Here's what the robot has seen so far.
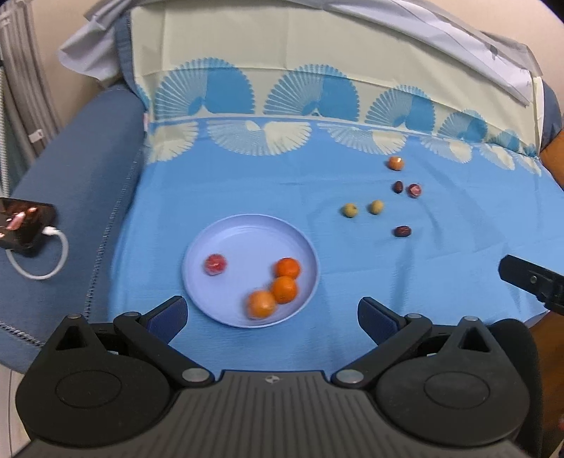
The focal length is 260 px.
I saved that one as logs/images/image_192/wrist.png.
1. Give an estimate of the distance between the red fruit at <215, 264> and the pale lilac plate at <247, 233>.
87mm
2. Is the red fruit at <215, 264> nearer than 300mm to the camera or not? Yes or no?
No
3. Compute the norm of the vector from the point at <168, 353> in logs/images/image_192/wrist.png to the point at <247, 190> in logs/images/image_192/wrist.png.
467mm
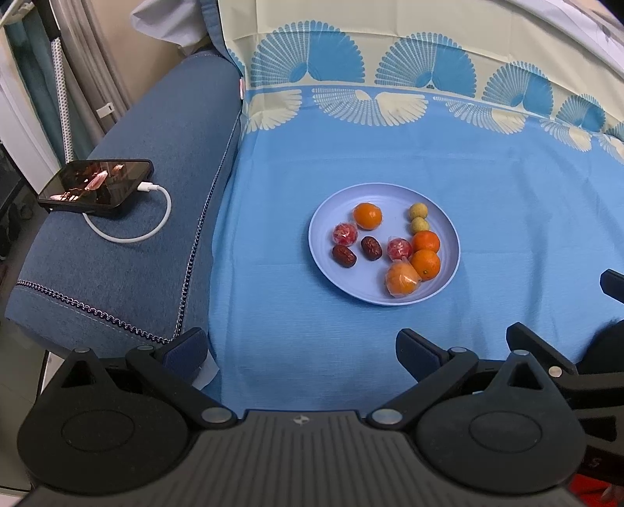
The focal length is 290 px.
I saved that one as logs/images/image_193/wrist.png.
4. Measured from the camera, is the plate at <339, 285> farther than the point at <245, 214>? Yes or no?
No
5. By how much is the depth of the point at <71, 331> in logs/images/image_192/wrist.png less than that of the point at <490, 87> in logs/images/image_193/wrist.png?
474mm
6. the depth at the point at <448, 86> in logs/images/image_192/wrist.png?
618mm
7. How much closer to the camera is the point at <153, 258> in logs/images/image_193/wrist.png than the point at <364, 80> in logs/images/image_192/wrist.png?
352mm
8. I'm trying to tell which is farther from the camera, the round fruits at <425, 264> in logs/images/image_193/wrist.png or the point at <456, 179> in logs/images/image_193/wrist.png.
The point at <456, 179> in logs/images/image_193/wrist.png
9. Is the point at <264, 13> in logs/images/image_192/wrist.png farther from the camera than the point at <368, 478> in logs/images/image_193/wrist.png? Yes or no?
Yes
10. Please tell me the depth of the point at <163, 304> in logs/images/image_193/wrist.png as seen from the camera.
265mm
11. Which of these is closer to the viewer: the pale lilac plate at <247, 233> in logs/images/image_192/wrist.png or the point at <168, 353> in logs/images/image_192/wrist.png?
The point at <168, 353> in logs/images/image_192/wrist.png
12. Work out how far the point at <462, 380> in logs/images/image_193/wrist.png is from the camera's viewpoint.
75mm
